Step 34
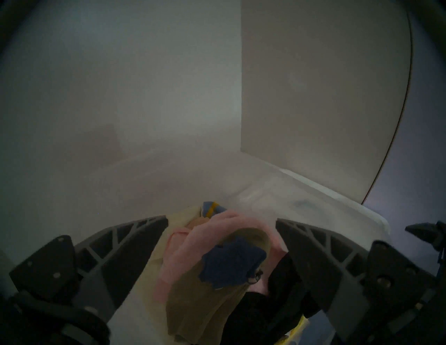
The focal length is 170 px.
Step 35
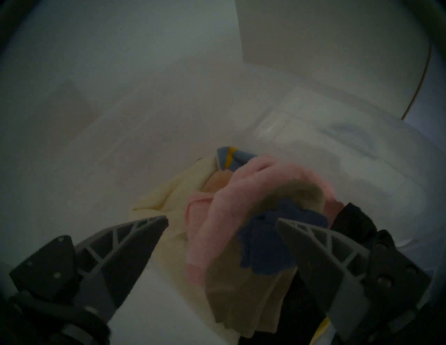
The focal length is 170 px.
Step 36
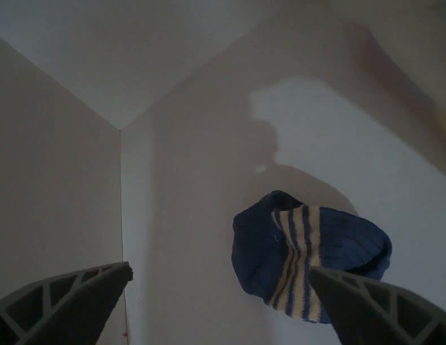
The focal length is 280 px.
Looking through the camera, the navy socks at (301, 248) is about 19 cm away.
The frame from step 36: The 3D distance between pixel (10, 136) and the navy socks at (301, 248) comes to 35 cm.
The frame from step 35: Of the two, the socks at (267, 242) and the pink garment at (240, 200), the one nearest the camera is the socks.
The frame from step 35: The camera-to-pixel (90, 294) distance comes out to 5 cm.
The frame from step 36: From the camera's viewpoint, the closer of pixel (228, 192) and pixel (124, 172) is pixel (228, 192).
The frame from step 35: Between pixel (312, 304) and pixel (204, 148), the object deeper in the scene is pixel (204, 148).
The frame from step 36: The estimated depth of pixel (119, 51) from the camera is 44 cm.
